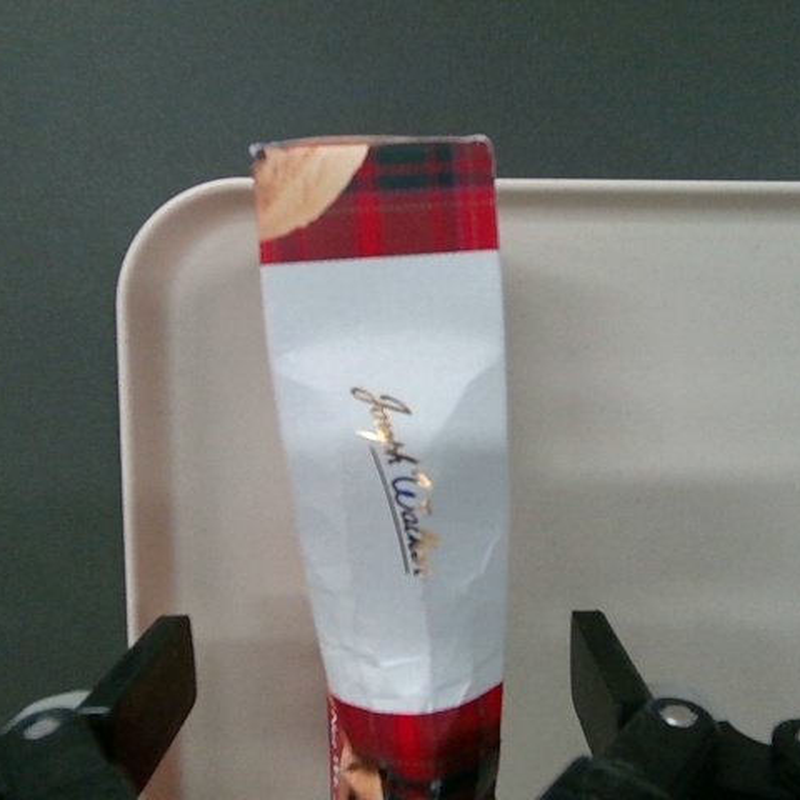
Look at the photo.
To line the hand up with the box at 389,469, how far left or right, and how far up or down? 6 millimeters right, 53 millimeters up
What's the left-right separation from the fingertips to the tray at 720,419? 99 millimeters right
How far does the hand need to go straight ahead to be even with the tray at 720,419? 33 millimeters
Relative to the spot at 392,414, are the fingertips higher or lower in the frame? lower
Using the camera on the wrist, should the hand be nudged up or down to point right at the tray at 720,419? up
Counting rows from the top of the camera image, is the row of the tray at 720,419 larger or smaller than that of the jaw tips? smaller
